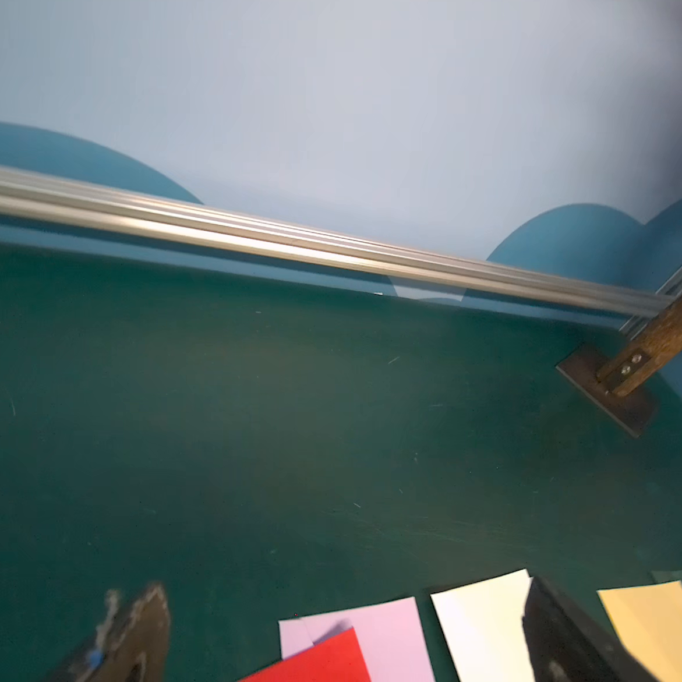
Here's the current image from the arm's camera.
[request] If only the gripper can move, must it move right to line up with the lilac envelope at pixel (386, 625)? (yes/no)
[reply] yes
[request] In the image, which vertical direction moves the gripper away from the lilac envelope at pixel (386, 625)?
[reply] up
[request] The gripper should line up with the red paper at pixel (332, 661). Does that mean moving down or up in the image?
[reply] down
